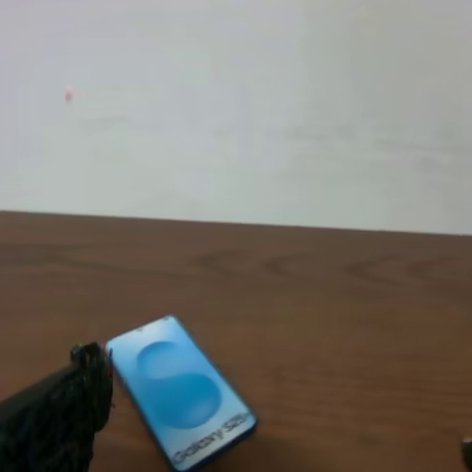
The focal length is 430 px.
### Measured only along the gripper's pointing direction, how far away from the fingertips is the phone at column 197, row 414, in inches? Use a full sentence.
Only counting the approach direction, the phone at column 197, row 414 is forward of the fingertip plane by 7.1 inches.

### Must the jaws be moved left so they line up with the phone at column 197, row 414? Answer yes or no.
yes

